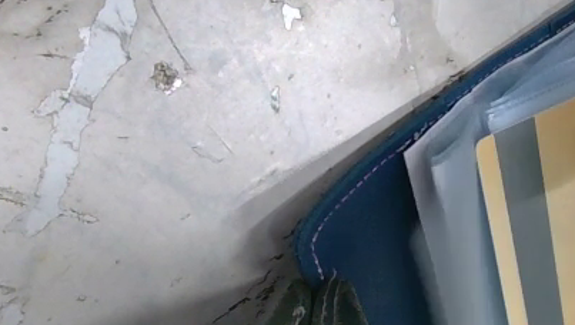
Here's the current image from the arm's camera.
Which one is more in the foreground, the point at (283,0) or the point at (557,160)?
The point at (283,0)
Distance of the point at (540,184) from the lens (metres)?
Approx. 0.170 meters
From the camera, how far is the point at (201,294) (metres)?
Approx. 0.142 meters
